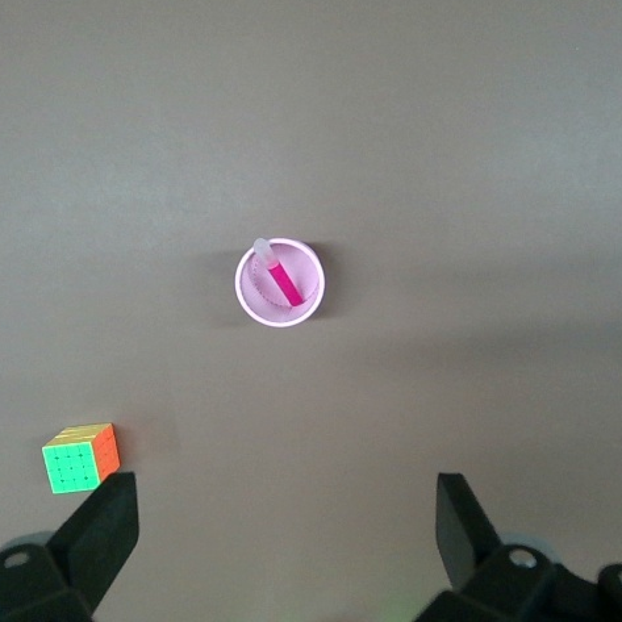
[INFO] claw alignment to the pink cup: 2.3 inches to the left, then 1.7 inches up.
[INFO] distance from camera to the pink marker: 19.9 inches.
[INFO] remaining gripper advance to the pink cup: 17.2 inches.
